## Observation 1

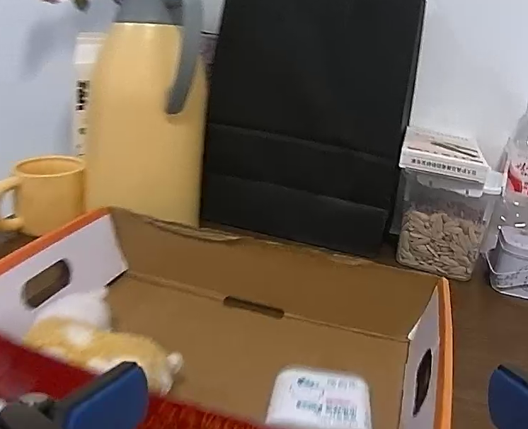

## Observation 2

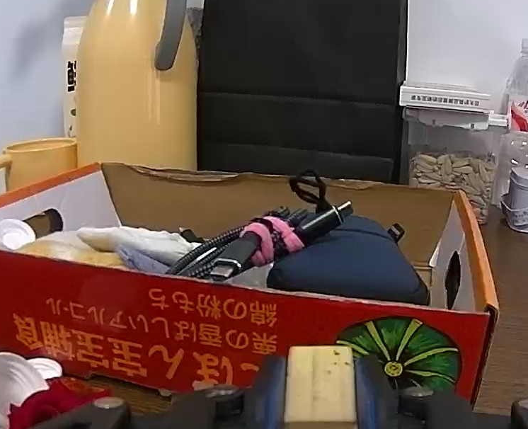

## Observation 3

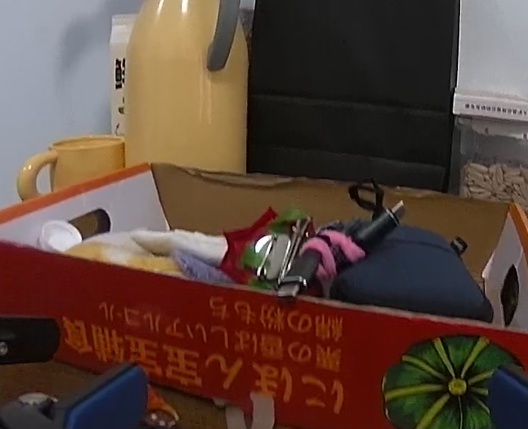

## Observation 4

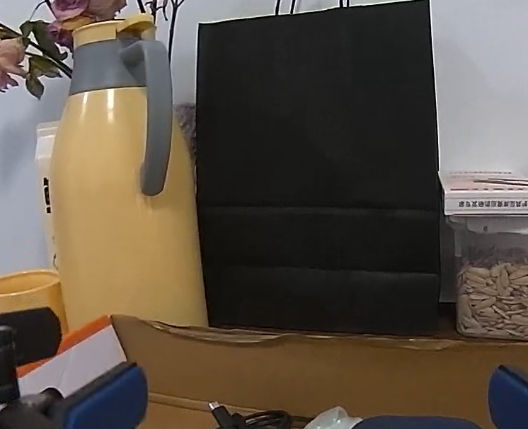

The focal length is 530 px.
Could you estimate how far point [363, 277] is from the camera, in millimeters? ~513 mm
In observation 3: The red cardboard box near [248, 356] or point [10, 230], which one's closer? the red cardboard box near [248, 356]
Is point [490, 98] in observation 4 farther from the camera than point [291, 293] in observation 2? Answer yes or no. yes
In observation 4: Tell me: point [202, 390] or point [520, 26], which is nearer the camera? point [202, 390]
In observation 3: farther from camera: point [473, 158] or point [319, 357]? point [473, 158]
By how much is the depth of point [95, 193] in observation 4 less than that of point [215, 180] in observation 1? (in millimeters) 258 mm
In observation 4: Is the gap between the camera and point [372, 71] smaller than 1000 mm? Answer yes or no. yes
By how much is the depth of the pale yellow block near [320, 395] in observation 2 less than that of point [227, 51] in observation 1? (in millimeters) 543 mm
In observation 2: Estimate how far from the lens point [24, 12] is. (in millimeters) ~863 mm
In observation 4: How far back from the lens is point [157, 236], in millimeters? ~451 mm
